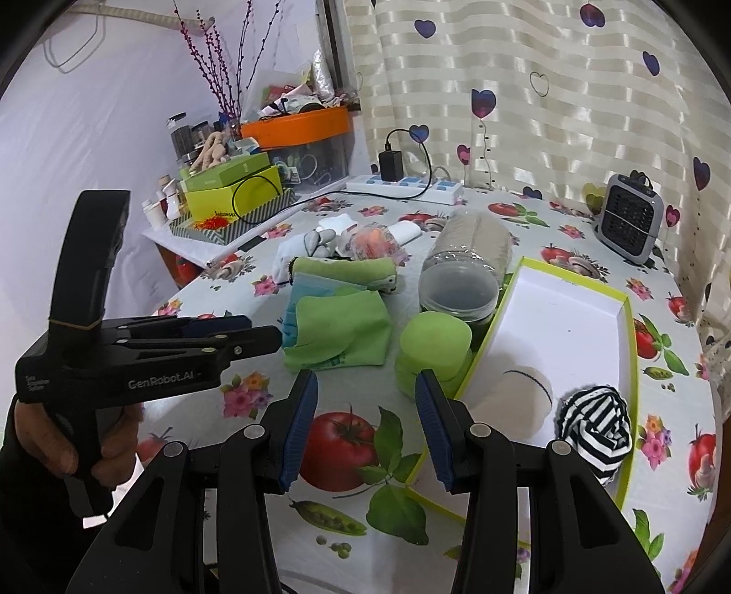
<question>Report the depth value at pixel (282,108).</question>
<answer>Maybe 20.3 inches.</answer>
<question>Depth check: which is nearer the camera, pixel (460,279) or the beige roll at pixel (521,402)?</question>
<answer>The beige roll at pixel (521,402) sits closer.</answer>
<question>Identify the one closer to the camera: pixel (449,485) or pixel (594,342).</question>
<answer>The nearer one is pixel (449,485).</answer>
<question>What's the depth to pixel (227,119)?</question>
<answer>About 27.7 inches from the camera.</answer>
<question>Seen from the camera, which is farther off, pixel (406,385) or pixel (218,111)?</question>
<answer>That would be pixel (218,111).</answer>
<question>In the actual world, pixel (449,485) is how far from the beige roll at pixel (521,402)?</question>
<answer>approx 4.3 inches</answer>
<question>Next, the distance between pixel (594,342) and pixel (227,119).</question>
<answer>Just about 42.2 inches.</answer>
